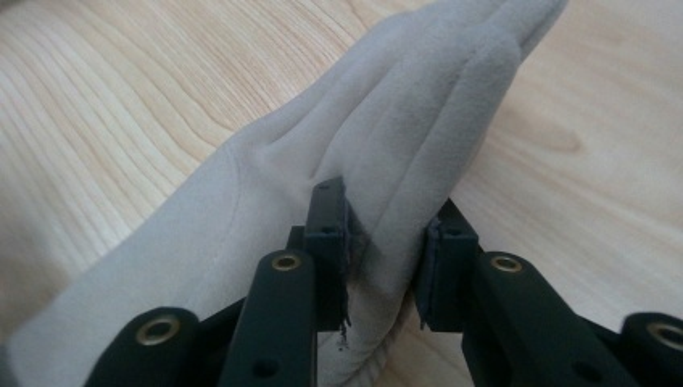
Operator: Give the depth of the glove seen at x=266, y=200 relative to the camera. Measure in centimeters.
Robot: I'd say 12cm.
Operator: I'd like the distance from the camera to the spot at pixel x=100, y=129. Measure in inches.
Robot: I'd say 6in.
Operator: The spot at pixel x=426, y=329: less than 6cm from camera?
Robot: no
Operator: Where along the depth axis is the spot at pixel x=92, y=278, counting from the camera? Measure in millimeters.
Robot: The camera is 121mm from the spot at pixel x=92, y=278.
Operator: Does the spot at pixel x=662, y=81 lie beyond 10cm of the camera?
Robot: yes
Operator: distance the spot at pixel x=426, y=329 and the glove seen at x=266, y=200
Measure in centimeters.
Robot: Best guess: 7cm.
